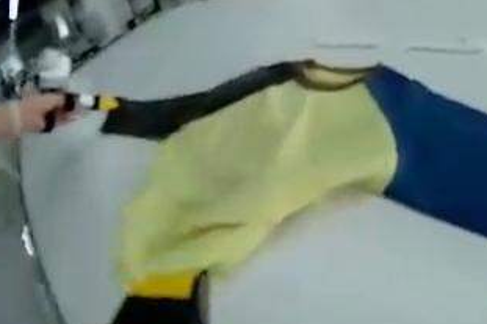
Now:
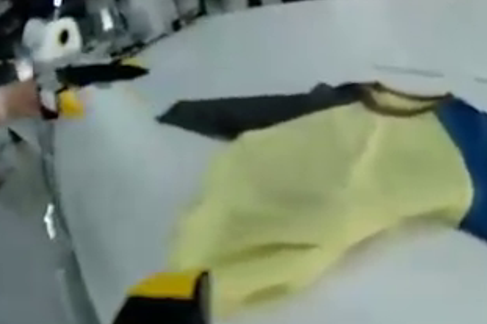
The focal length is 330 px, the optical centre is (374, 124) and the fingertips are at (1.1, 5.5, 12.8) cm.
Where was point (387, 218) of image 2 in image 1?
[314, 191]
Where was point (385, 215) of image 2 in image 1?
[313, 188]
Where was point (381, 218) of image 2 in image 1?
[308, 191]
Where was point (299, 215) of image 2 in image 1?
[232, 196]
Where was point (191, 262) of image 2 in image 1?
[134, 252]
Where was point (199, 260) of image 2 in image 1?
[142, 250]
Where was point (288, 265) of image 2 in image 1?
[219, 244]
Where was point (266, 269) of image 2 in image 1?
[198, 249]
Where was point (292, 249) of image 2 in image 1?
[222, 229]
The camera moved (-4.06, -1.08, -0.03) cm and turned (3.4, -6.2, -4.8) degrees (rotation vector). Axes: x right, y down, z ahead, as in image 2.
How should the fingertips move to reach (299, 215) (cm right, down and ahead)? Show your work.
Match in image 1: (232, 196)
Lens distortion: too large to triangulate
Depth by eye ≈ 29.8 cm
Right of the camera ≈ -7.0 cm
Down from the camera ≈ 8.6 cm
Offset = (right, down, depth) − fingertips = (-7.0, 8.6, 29.8) − (1.1, 5.5, 12.8) = (-8.1, 3.1, 17.0) cm
Would the fingertips close on that exact spot? no
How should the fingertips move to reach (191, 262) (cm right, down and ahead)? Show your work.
Match in image 1: (134, 252)
Lens distortion: too large to triangulate
Depth by eye ≈ 25.4 cm
Right of the camera ≈ -17.0 cm
Down from the camera ≈ 12.8 cm
Offset = (right, down, depth) − fingertips = (-17.0, 12.8, 25.4) − (1.1, 5.5, 12.8) = (-18.1, 7.3, 12.6) cm
Would the fingertips close on that exact spot? no
